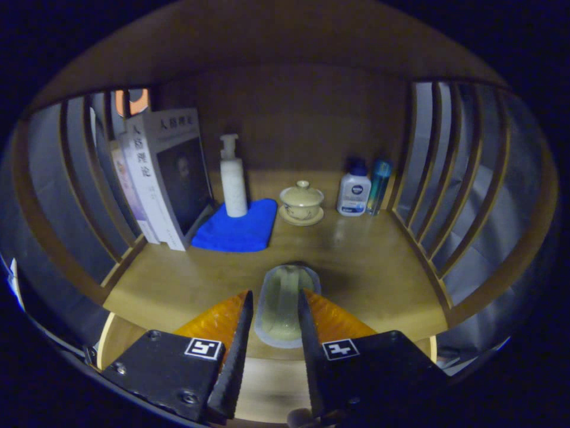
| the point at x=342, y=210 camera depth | 38.8 centimeters |
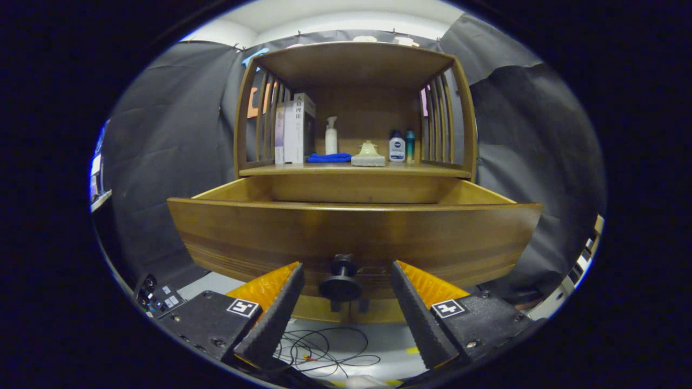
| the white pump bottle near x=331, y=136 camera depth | 60.2 centimeters |
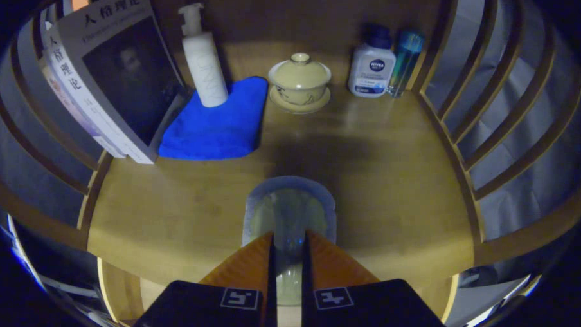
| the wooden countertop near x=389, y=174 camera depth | 22.2 centimeters |
